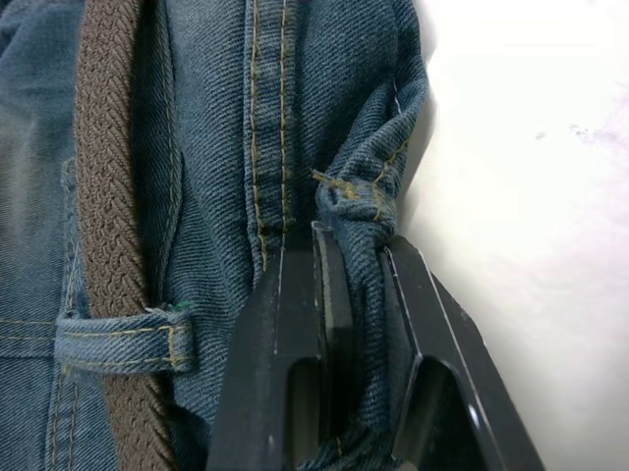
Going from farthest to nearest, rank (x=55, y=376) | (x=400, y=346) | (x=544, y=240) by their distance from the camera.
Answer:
(x=55, y=376)
(x=544, y=240)
(x=400, y=346)

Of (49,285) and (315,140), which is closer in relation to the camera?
(315,140)

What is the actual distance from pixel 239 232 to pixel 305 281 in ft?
0.087

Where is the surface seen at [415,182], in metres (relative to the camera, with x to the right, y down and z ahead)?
(0.026, -0.013, 0.098)

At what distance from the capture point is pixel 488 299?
85mm

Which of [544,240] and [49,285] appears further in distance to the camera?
[49,285]

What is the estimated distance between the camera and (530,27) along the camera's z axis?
91mm

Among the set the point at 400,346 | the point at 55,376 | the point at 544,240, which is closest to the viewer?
the point at 400,346

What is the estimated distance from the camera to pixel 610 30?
3.25 inches

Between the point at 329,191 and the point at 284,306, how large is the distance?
3.0 cm

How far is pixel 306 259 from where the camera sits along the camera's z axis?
0.073 meters

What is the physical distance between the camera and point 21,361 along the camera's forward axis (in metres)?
0.120

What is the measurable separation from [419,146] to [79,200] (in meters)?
0.088

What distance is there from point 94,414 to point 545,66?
0.148 m

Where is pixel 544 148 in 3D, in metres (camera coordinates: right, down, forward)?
(0.052, -0.019, 0.086)

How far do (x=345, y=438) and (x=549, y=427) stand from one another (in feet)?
0.137

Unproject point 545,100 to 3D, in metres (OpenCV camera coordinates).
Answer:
(0.054, -0.031, 0.087)

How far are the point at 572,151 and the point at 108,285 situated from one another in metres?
0.109

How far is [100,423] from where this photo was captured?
0.107 m

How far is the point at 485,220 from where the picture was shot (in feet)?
0.291

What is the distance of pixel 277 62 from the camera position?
0.086 meters

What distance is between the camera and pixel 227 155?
0.088 m

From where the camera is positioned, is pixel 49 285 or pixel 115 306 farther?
pixel 49 285
